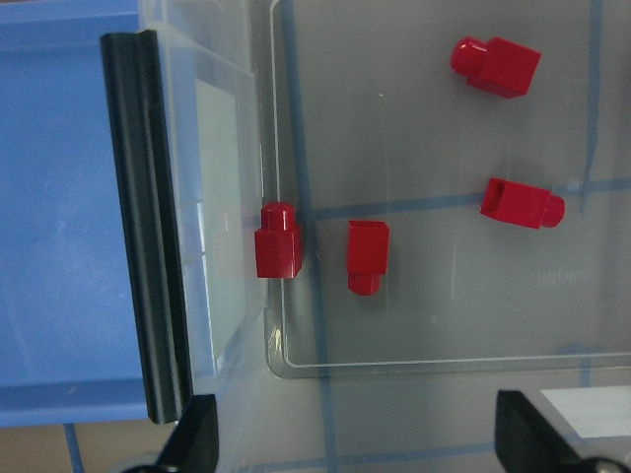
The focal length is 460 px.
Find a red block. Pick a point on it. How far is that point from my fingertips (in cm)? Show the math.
Where the fingertips would meet: pixel (353, 401), depth ≈ 16.0 cm
Red block: pixel (498, 66), depth ≈ 33.1 cm
Ahead = object depth - fingertip depth = 33.1 - 16.0 = 17.1 cm
Right of the fingertips ≈ 11.8 cm
Down from the fingertips ≈ -18.2 cm
Straight-line distance = √(ahead² + right² + down²) = √(17.1² + 11.8² + (-18.2)²) = 27.6 cm
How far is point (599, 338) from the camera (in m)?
0.41
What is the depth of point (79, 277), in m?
0.39
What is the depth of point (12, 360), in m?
0.41
